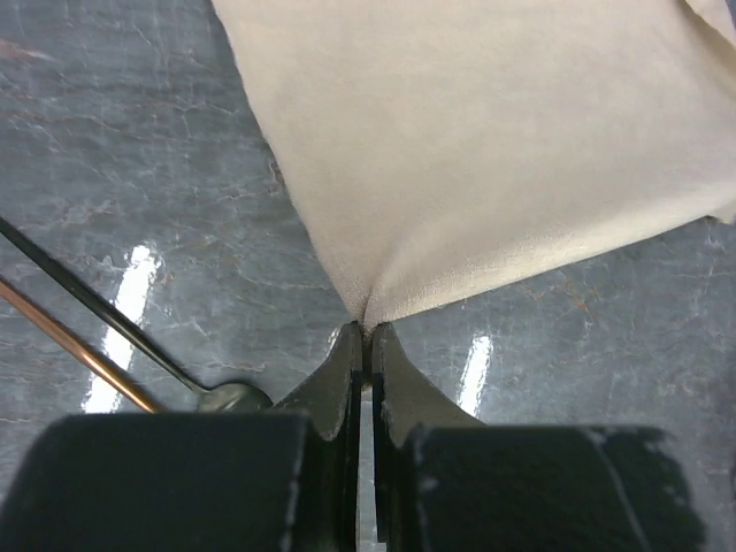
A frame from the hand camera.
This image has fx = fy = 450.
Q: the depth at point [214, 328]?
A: About 28.0 centimeters
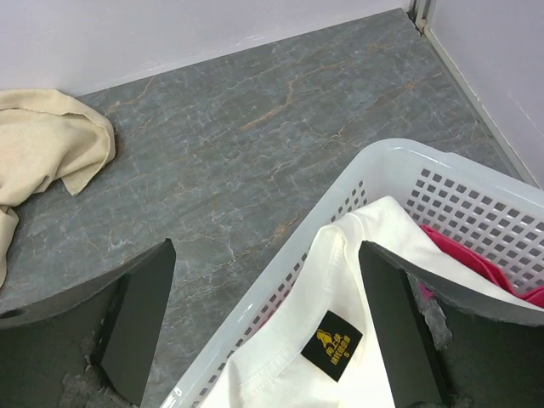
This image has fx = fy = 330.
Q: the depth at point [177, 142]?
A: About 47.5 centimeters
